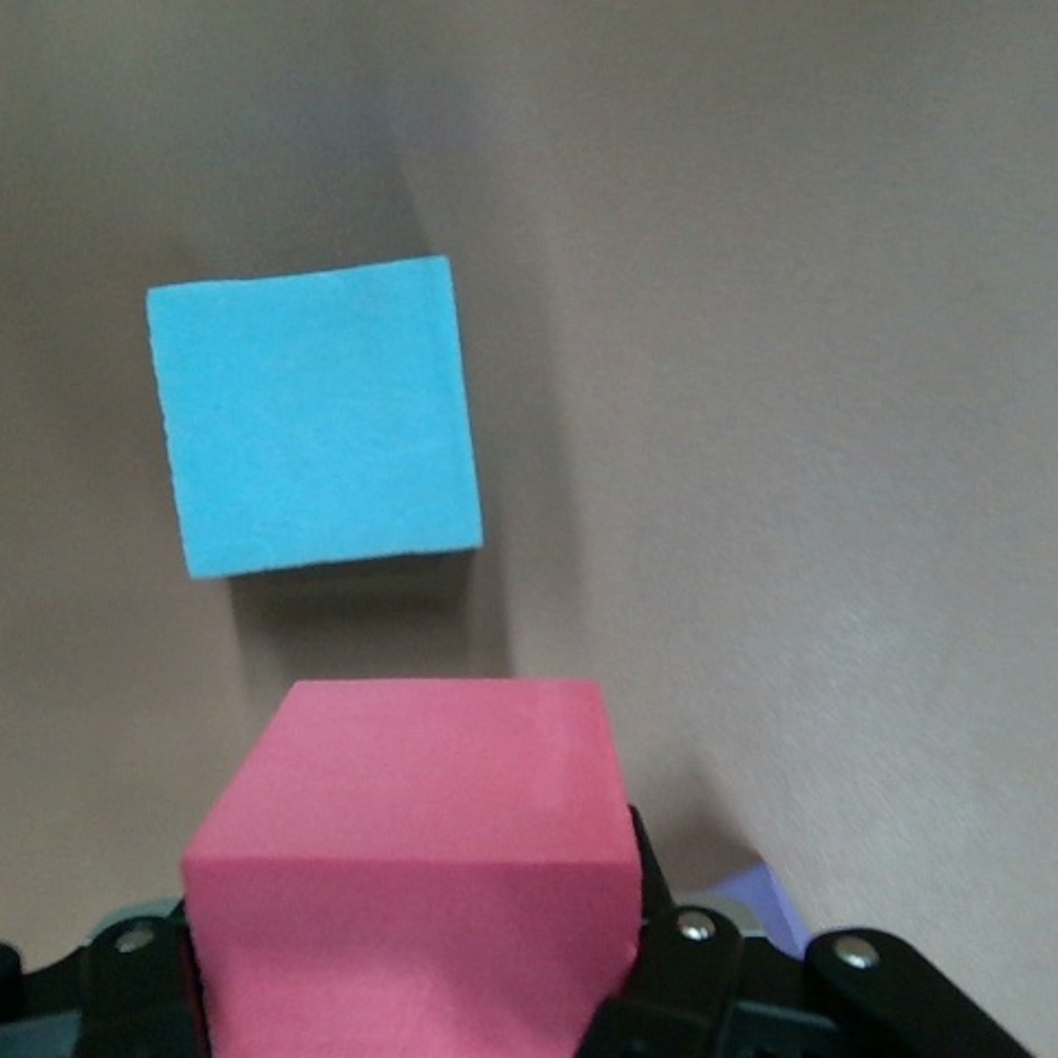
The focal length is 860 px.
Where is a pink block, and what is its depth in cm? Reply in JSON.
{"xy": [413, 871], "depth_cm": 10.7}
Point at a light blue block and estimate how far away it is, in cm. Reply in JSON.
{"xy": [314, 408], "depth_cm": 16.9}
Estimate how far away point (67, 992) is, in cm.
10.8
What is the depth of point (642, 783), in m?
0.24
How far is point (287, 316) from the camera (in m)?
0.17
